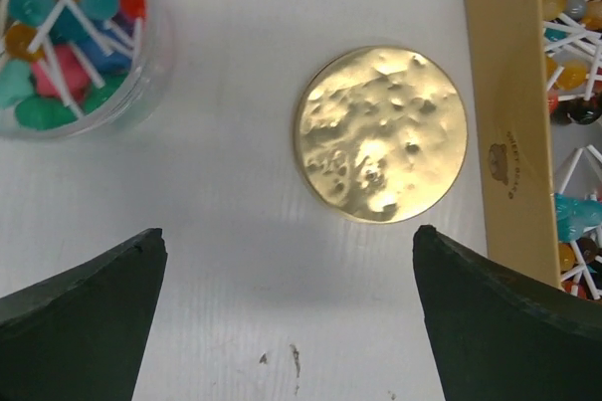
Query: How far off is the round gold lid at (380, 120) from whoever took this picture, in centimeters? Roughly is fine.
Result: About 20 cm.
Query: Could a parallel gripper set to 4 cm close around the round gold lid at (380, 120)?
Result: No.
